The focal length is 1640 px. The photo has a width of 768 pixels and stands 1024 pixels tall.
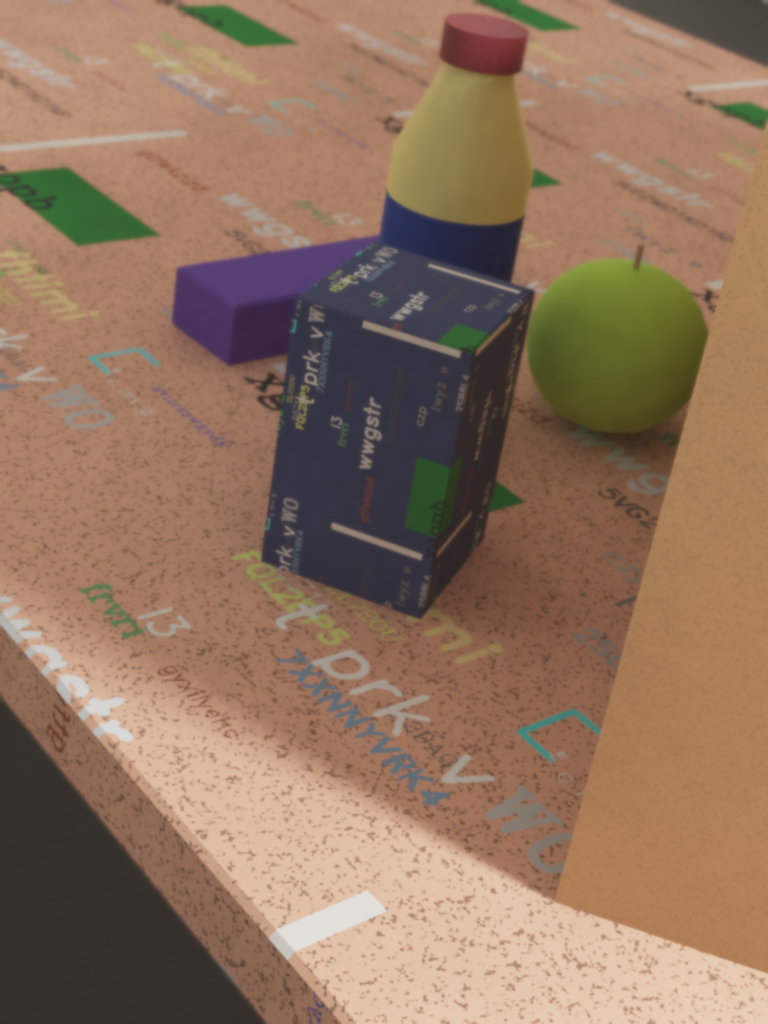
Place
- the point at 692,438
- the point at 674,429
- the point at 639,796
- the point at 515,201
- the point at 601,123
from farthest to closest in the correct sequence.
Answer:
the point at 601,123, the point at 674,429, the point at 515,201, the point at 639,796, the point at 692,438

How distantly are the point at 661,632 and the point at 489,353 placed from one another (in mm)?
146

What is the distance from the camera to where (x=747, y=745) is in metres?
0.391

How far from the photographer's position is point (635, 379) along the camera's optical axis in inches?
24.88

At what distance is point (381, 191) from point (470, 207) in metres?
0.305

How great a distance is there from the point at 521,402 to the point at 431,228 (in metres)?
0.118

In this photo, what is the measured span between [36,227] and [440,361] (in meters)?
0.341

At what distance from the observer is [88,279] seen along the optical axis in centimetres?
72.5

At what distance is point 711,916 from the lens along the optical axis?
1.368 ft

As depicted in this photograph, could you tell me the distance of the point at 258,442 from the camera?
0.621m

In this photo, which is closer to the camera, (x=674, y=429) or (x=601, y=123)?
(x=674, y=429)

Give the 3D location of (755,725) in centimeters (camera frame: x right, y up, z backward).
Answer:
(8.8, -5.0, -38.8)

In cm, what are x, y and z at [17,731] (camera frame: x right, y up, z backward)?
(-36.7, -22.0, -164.9)

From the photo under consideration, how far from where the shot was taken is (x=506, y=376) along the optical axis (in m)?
0.535

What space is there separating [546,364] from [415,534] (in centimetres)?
15.2

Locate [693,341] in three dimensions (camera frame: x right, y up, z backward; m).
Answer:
(0.120, 0.066, -0.639)

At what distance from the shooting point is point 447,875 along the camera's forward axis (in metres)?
0.433

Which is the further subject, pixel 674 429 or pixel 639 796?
pixel 674 429

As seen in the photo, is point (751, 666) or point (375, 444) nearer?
point (751, 666)

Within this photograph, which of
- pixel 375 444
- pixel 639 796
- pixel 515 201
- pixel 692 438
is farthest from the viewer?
pixel 515 201

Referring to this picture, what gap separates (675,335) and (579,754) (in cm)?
21.0

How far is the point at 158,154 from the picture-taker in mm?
877

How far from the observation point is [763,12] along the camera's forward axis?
506.3 cm
